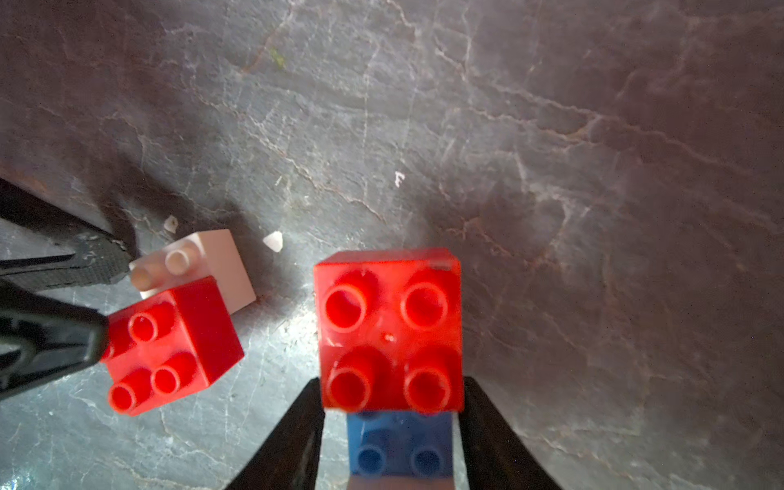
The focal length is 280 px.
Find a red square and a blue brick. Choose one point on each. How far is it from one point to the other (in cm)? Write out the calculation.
Red square: pixel (388, 297), depth ≈ 5.8 cm
Blue brick: pixel (398, 443), depth ≈ 7.9 cm
Offset across the image ≈ 4.3 cm
Depth offset = 7.9 - 5.8 = 2.1 cm
Distance = √(offset across the image² + depth offset²) = √(4.3² + 2.1²) = 4.8 cm
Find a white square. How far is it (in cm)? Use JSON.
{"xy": [199, 256], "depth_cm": 10.3}
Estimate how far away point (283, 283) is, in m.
0.122
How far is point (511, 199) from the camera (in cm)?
11.0
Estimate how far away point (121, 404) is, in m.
0.085
